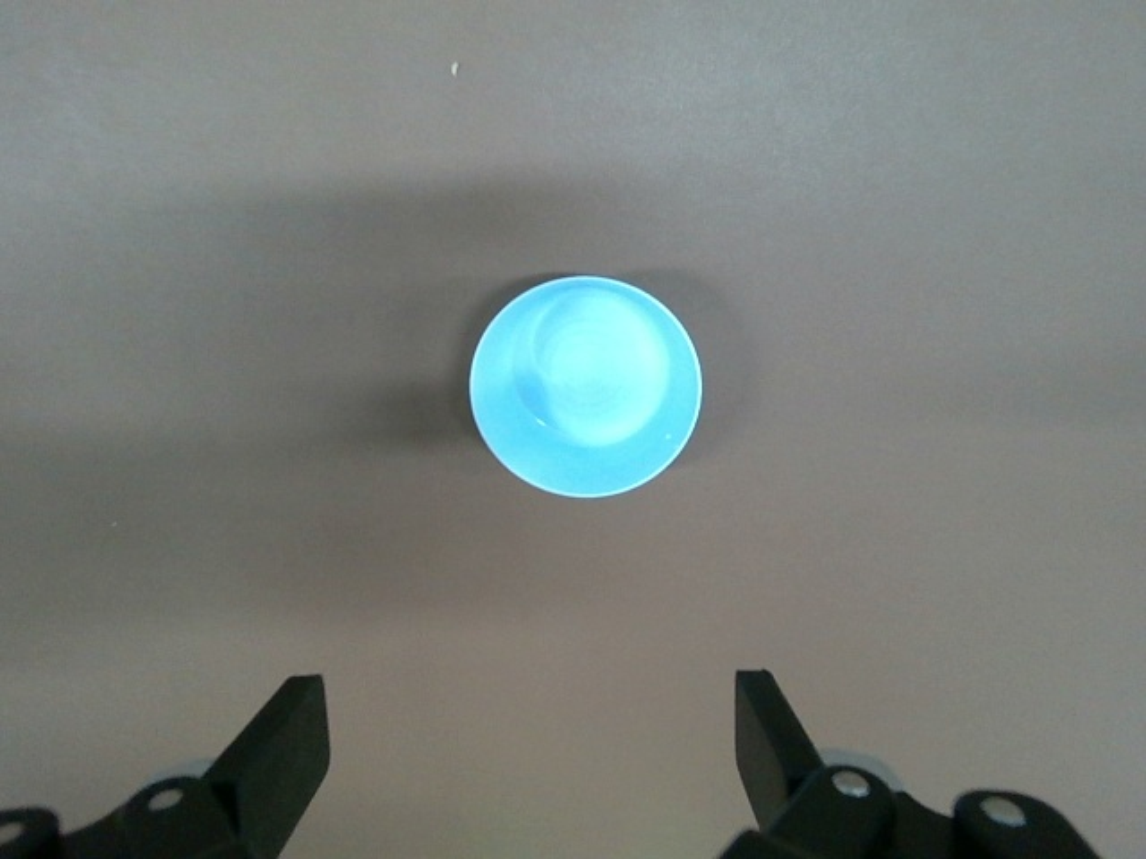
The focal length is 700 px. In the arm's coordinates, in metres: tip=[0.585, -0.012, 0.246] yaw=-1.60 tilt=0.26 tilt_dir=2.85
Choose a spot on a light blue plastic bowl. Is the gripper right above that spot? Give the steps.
Light blue plastic bowl: at (586, 383)
Where the gripper would land: (582, 382)
Offset right in the picture ≈ 0.002 m
Offset up in the picture ≈ -0.001 m
Picture right, in the arm's axes = (cos(yaw), sin(yaw)) = (cos(-1.60), sin(-1.60)) = (-0.029, -1.000)
Picture up, in the arm's axes = (-sin(yaw), cos(yaw)) = (1.000, -0.029)
Move = offset right × picture right + offset up × picture up = 0.002 × (-0.029, -1.000) + (-0.001) × (1.000, -0.029) = (-0.001, -0.002) m
Target = tip + move = (0.585, -0.012) + (-0.001, -0.002) = (0.584, -0.014) m
Distance to move = √((-0.001)² + (-0.002)²) = 0.002 m
Lined up (within 0.02 m)? 0.002 < 0.02, so yes
